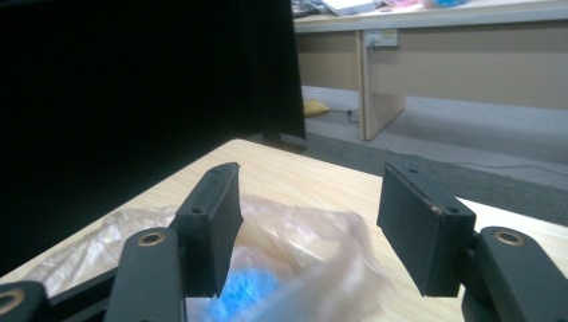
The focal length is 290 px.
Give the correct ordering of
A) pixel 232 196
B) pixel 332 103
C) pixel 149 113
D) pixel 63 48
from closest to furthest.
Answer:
pixel 232 196
pixel 63 48
pixel 149 113
pixel 332 103

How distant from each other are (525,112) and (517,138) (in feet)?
1.205

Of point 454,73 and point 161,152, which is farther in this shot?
point 454,73

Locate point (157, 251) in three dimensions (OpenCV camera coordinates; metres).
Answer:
(-0.027, 0.019, 0.061)

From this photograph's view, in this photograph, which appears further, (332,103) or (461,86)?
(332,103)

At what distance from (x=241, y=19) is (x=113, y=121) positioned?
0.748 metres

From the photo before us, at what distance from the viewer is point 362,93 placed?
1.715 metres

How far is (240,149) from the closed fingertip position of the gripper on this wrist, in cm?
58.7

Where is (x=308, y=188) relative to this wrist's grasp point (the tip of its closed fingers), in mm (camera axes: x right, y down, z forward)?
(37, 38, 409)

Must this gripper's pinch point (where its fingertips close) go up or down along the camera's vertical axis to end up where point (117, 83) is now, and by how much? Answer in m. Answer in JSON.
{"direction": "up", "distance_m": 0.271}

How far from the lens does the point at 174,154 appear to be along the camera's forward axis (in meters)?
1.186

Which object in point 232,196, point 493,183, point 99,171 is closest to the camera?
point 232,196

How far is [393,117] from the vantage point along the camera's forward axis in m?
2.054

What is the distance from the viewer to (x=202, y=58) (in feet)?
3.975

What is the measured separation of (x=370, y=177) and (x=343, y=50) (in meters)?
1.350

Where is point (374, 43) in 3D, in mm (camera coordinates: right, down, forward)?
(486, -631, 1539)

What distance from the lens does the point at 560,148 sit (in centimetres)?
148.9

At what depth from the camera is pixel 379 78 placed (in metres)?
1.635

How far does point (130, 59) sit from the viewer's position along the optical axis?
0.985 meters

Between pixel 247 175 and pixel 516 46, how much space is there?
50.46 inches

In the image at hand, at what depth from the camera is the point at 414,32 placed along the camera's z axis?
139.4 centimetres

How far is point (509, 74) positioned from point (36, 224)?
6.085 ft

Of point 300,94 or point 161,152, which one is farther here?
point 300,94

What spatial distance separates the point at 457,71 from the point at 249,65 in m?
0.995

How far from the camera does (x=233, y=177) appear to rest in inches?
3.63

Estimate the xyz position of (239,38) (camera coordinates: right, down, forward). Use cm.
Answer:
(-20.5, -58.1, 135.8)

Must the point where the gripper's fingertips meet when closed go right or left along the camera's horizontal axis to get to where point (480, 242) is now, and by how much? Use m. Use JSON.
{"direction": "right", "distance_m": 0.036}
